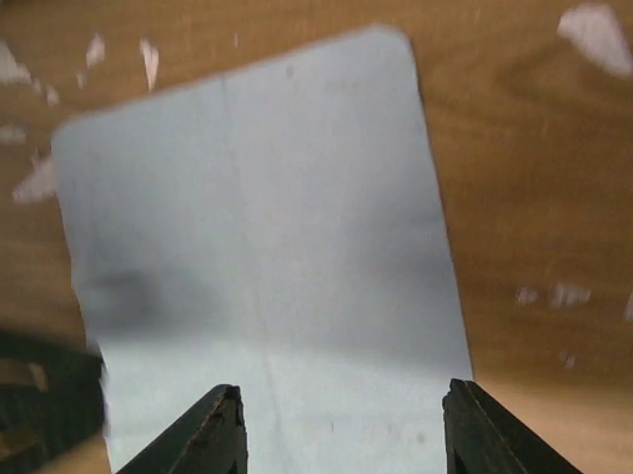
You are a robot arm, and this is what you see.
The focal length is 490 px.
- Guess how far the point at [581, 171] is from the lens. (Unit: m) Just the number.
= 0.122
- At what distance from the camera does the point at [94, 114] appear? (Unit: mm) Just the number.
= 177
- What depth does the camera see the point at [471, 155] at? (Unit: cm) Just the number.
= 13.2
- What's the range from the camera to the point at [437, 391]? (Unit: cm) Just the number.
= 13.8
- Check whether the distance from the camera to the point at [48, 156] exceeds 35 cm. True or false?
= False
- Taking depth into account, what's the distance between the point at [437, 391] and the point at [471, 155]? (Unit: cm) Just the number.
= 6.8
